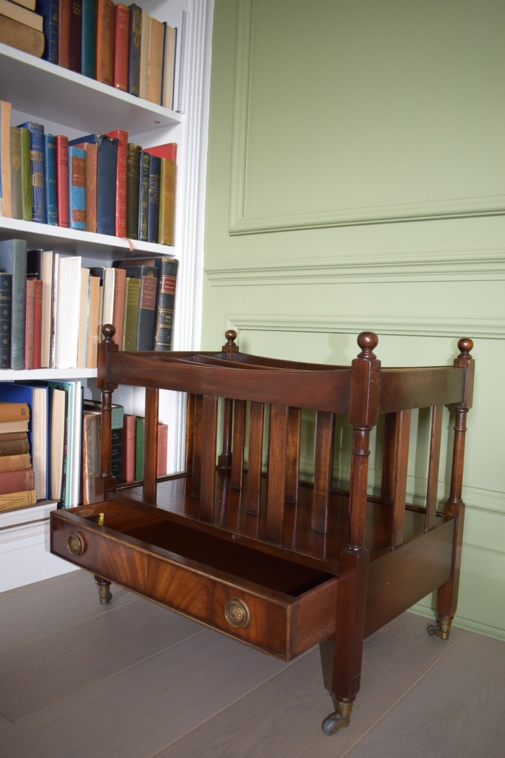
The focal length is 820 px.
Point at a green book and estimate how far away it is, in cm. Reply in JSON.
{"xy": [139, 448], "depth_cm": 176.7}
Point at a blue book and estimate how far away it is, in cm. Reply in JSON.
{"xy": [37, 171], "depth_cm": 154.7}
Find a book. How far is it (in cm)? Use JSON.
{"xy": [120, 180], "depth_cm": 167.4}
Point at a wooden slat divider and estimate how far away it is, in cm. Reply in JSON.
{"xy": [207, 457], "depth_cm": 129.5}
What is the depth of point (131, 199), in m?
1.705
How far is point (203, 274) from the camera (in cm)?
181.7
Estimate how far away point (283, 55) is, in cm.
165.9
